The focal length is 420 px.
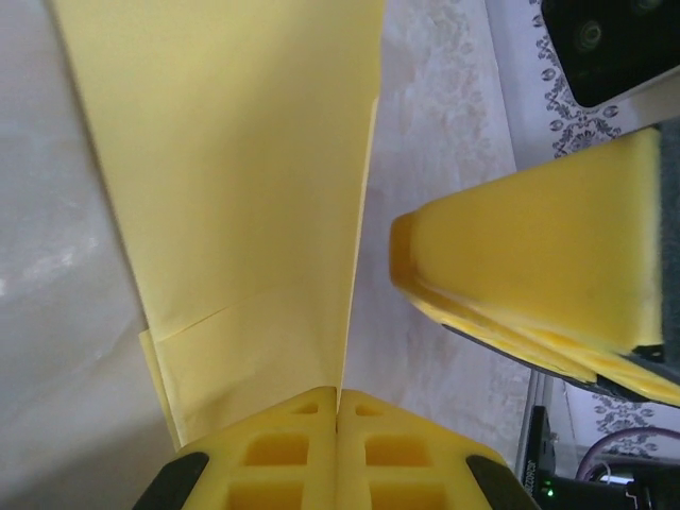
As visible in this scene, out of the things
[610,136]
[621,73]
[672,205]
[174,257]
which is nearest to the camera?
[672,205]

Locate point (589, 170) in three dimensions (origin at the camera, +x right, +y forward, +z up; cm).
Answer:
(4.0, 6.4, 1.4)

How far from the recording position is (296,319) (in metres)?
0.119

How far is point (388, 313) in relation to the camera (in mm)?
166

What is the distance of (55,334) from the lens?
0.219 ft

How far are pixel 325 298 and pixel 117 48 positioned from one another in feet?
0.274

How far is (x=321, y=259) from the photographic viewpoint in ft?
0.430

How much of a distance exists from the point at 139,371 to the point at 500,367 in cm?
28.8

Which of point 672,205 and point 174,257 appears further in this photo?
point 174,257

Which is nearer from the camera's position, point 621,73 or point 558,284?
point 558,284

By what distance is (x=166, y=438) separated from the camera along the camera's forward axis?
8.1cm

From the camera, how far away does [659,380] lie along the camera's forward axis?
0.066 m

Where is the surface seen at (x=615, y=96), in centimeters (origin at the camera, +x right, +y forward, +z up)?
(8.5, 12.4, 4.9)

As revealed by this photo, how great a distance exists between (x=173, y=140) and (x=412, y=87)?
164mm

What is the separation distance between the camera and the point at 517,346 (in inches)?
3.72

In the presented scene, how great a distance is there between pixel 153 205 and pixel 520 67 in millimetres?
525

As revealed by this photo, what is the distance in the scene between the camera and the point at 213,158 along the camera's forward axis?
0.316ft

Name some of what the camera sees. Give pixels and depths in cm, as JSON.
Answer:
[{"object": "paper", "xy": [234, 191], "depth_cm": 10.2}]
